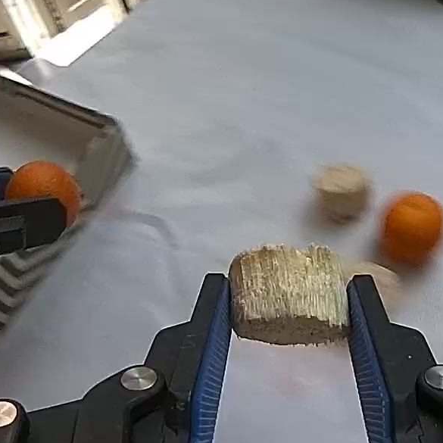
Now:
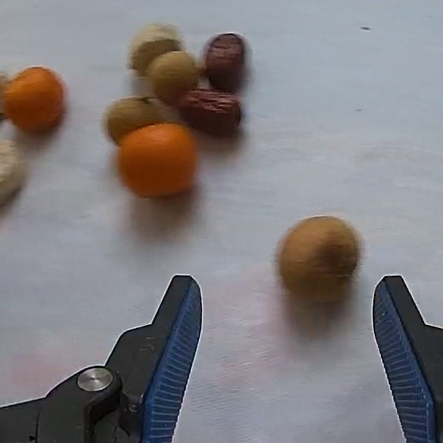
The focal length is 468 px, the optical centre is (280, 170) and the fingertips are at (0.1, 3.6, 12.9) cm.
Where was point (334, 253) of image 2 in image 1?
out of view
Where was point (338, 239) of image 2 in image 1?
out of view
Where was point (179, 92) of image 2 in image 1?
out of view
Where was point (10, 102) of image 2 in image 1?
[397, 229]
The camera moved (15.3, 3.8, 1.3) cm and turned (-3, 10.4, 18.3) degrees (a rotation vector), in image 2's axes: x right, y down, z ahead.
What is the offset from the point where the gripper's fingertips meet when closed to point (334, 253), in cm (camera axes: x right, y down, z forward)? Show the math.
Same point in image 1: out of view, so can't triangulate
Estimated depth ≈ 13.7 cm
Right of the camera = (x - centre x) · depth / focal length = (334 - 280) · 13.7 / 468 = 1.6 cm
Down from the camera = (y - centre y) · depth / focal length = (253 - 170) · 13.7 / 468 = 2.4 cm
Offset = (right, down, depth) - fingertips = (1.6, 2.4, 13.7) - (0.1, 3.6, 12.9) = (1.5, -1.2, 0.8) cm
Is that point where the fingertips would close? maybe
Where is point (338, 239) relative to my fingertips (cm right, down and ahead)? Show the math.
Same point in image 1: out of view, so can't triangulate
Estimated depth ≈ 13.9 cm
Right of the camera = (x - centre x) · depth / focal length = (338 - 280) · 13.9 / 468 = 1.7 cm
Down from the camera = (y - centre y) · depth / focal length = (239 - 170) · 13.9 / 468 = 2.0 cm
Offset = (right, down, depth) - fingertips = (1.7, 2.0, 13.9) - (0.1, 3.6, 12.9) = (1.6, -1.6, 1.0) cm
Is that point where the fingertips would close? maybe
